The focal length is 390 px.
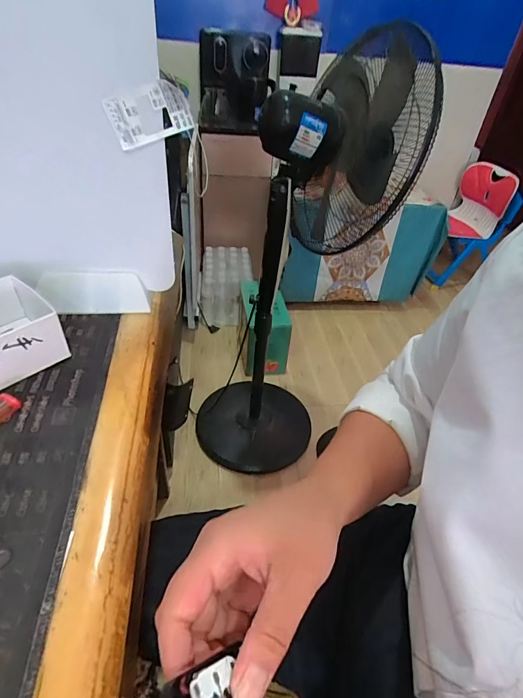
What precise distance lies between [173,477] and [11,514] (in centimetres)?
89.4

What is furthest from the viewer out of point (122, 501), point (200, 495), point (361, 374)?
point (361, 374)

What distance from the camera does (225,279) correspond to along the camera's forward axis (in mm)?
1557

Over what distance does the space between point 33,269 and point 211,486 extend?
0.830 m

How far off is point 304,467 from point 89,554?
101.6 cm

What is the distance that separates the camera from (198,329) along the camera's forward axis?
165.9 cm

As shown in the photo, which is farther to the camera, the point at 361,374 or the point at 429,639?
the point at 361,374

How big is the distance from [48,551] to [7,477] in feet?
0.246

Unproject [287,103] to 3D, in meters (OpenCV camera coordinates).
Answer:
(0.046, -0.434, 0.685)

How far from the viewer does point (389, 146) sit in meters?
0.704

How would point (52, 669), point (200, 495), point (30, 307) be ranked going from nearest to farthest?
point (52, 669)
point (30, 307)
point (200, 495)

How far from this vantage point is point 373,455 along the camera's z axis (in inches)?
12.05

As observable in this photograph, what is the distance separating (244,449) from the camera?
122.4cm

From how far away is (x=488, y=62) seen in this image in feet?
6.195

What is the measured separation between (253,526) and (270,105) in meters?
0.728

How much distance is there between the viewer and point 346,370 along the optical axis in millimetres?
1556

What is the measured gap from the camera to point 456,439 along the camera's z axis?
22.0cm

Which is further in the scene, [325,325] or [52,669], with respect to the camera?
[325,325]

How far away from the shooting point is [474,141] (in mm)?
2117

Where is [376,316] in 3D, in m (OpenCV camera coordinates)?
(0.552, -0.154, 1.856)

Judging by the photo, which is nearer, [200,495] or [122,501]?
[122,501]

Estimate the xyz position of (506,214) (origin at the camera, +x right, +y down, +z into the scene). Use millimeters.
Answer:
(1294, -710, 2056)

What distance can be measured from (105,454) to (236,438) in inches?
37.02
